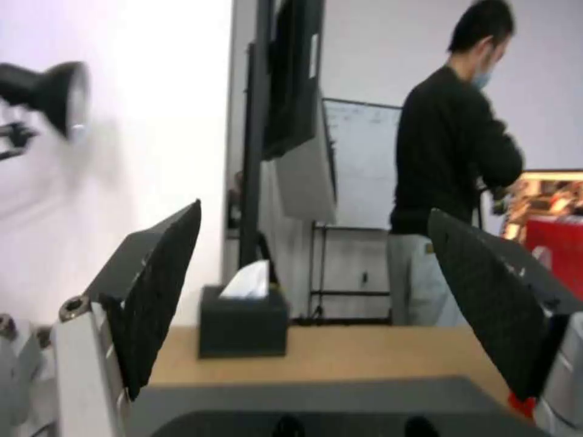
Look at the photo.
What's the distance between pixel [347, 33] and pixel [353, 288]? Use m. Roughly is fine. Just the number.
2.03
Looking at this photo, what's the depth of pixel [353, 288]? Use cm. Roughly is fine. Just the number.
329
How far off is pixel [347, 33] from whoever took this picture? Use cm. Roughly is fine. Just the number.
301
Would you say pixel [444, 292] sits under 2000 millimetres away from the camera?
Yes
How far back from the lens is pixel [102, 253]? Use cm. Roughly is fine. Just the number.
70
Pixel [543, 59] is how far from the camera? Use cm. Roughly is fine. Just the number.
331
